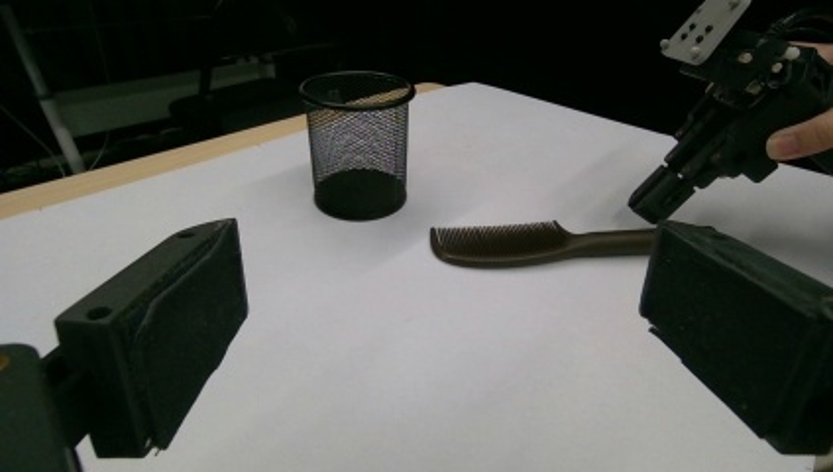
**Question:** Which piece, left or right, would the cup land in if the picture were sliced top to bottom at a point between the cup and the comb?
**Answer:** Left.

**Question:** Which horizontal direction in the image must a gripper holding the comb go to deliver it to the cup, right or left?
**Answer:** Left.

